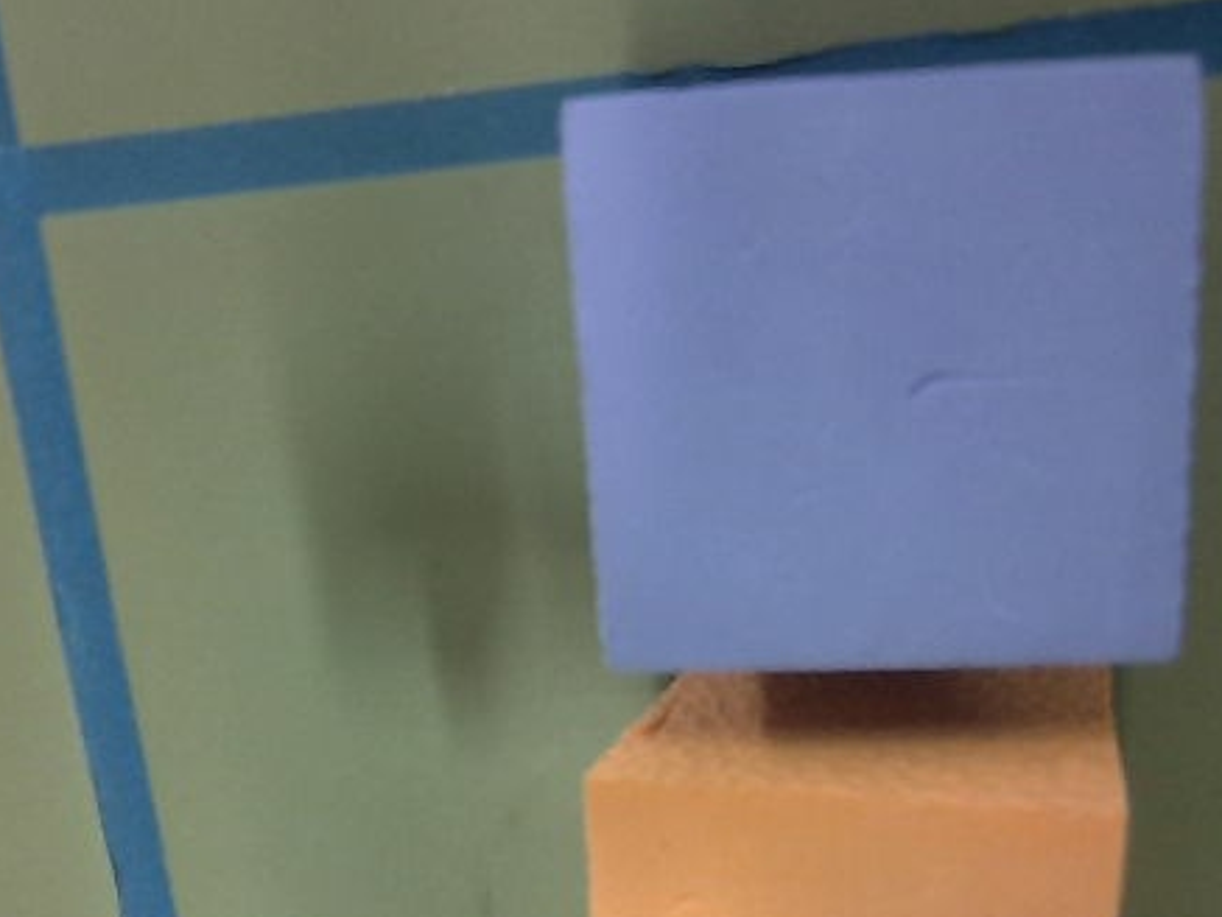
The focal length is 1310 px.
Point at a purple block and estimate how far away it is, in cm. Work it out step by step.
Pixel: (887, 303)
Edge pixels: (586, 374), (1195, 358)
Size in the image = √((1195 - 586)² + (374 - 358)²) = 609 px
Physical size ≈ 6.0 cm
Depth = focal length · physical size / size in the image = 1310 · 6.0 / 609 = 12.9 cm
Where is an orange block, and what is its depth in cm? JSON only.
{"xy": [857, 870], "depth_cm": 14.4}
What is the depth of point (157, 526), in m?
0.206
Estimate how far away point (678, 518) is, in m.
0.136
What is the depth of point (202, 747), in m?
0.215
